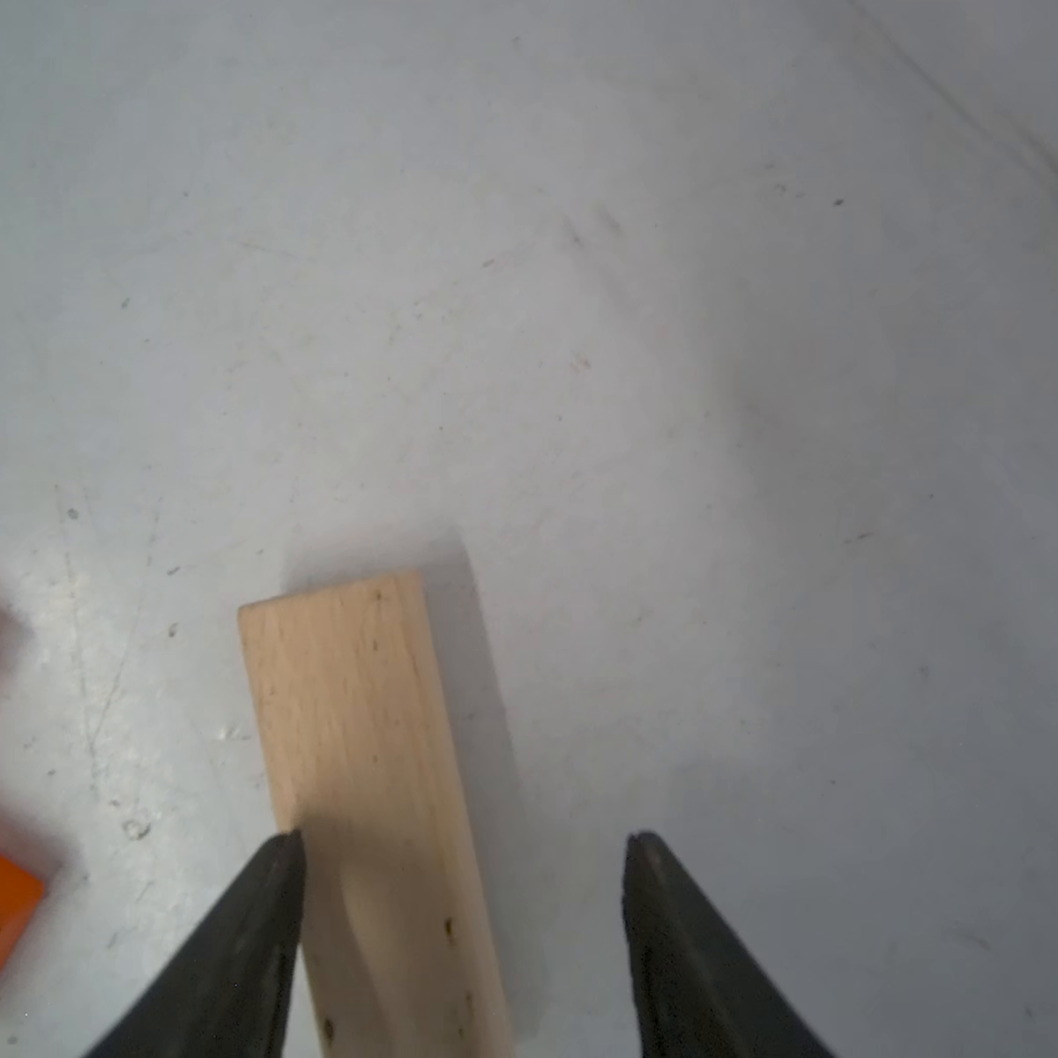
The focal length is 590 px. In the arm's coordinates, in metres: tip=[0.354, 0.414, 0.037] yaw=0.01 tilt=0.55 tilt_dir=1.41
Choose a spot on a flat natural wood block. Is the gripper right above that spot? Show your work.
Flat natural wood block: pixel (374, 733)
Going straight down, the gripper lands at: (465, 854)
Error right in the picture ~ -0.016 m
Error up in the picture ~ 0.019 m
Picture right, in the arm's axes = (cos(yaw), sin(yaw)) = (cos(0.01), sin(0.01)) = (1.000, 0.010)
Picture up, in the arm's axes = (-sin(yaw), cos(yaw)) = (-0.010, 1.000)
Move = error right * picture right + error up * picture up = -0.016 * (1.000, 0.010) + 0.019 * (-0.010, 1.000) = (-0.016, 0.019) m
Target = tip + move = (0.354, 0.414) + (-0.016, 0.019) = (0.338, 0.433) m
Distance to move = sqrt((-0.016)**2 + 0.019**2) = 0.025 m
Lined up (within 0.02 m)? 0.025 >= 0.02, so no
